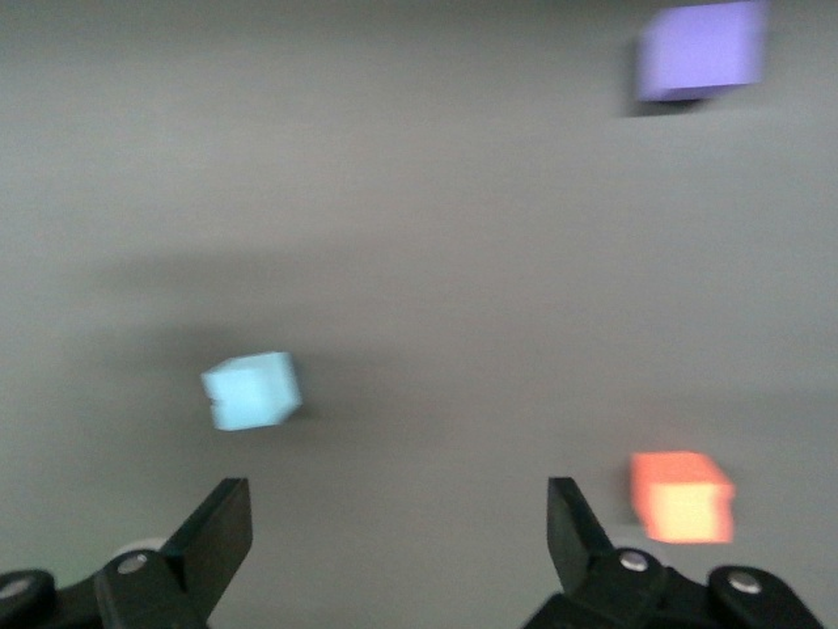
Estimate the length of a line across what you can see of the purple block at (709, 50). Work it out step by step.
Physical size ≈ 10.5 cm
Edges: (639, 55), (762, 47)
Size in pixels = √((762 - 639)² + (55 - 47)²) = 123 px
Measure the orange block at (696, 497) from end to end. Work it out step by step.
Physical size ≈ 10.3 cm
Edges: (633, 497), (732, 497)
Size in pixels = 732 - 633 = 99 px
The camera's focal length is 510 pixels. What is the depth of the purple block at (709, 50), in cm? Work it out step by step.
Distance = focal length · physical size / size in pixels = 510 · 10.5 / 123 = 43.5 cm
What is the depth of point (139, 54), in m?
0.51
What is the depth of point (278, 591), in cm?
62.8
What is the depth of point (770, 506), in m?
0.53
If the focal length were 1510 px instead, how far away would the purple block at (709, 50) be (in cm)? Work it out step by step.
Distance = focal length · physical size / size in pixels = 1510 · 10.5 / 123 = 128.9 cm
